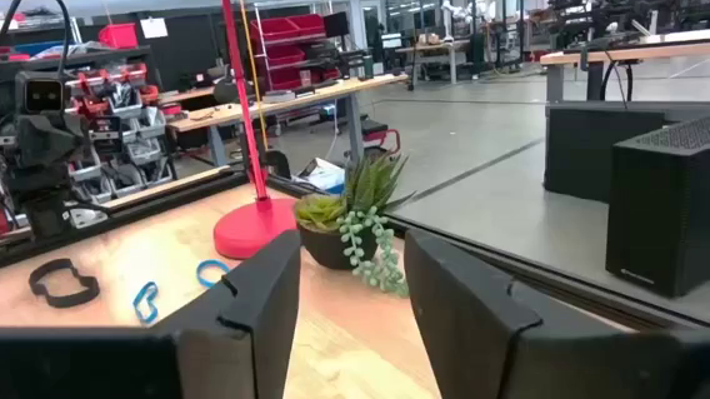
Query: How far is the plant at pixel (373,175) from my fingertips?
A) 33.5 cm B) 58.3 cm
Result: A) 33.5 cm
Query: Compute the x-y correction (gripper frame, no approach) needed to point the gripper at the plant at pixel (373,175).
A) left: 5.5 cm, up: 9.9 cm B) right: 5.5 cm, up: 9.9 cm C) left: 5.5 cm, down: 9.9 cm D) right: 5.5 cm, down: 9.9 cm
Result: D) right: 5.5 cm, down: 9.9 cm
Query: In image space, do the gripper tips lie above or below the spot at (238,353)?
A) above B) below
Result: A) above
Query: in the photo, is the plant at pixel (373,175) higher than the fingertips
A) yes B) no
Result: A) yes
